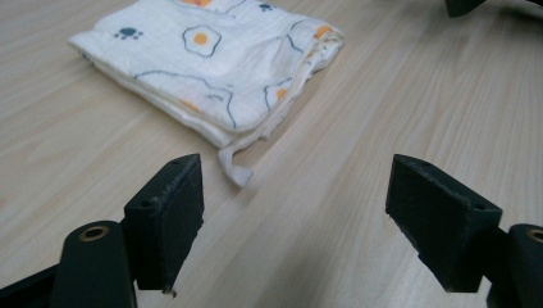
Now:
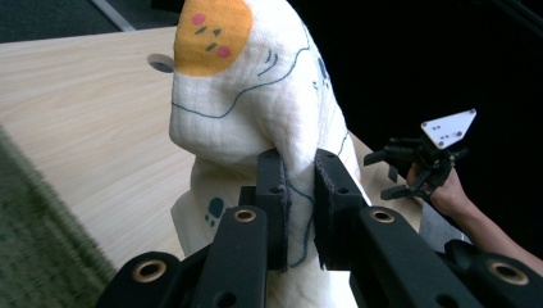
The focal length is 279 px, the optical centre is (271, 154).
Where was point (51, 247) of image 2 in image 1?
out of view
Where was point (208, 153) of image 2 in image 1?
moved
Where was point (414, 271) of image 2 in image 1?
on the gripper
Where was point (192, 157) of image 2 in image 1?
[65, 34]
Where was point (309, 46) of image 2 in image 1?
moved
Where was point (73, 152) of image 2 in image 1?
out of view
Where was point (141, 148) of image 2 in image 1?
out of view
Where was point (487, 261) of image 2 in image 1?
on the gripper
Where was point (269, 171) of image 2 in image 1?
on the gripper
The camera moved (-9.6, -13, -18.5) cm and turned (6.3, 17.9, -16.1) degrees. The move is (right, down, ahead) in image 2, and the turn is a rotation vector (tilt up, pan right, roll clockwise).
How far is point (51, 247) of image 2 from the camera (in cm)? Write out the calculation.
Same point in image 1: out of view, so can't triangulate
Depth ≈ 22.8 cm
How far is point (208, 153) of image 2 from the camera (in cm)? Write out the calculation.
Same point in image 1: it moved, so can't triangulate
Depth ≈ 11.3 cm
